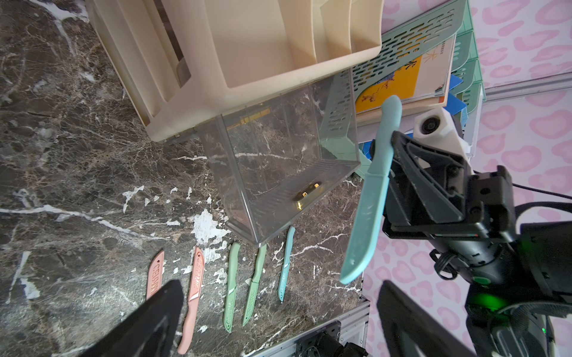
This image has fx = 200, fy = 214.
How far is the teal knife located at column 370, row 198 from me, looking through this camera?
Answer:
around 15.1 cm
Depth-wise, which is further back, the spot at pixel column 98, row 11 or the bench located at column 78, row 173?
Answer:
the bench located at column 78, row 173
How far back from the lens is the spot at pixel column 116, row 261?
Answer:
around 28.5 cm
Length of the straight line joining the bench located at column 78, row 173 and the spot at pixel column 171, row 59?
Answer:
around 20.9 cm
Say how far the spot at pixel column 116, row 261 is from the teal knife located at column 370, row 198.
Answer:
around 34.3 cm
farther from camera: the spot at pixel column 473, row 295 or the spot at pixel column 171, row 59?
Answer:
the spot at pixel column 473, row 295
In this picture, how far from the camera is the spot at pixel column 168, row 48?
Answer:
around 16.4 cm
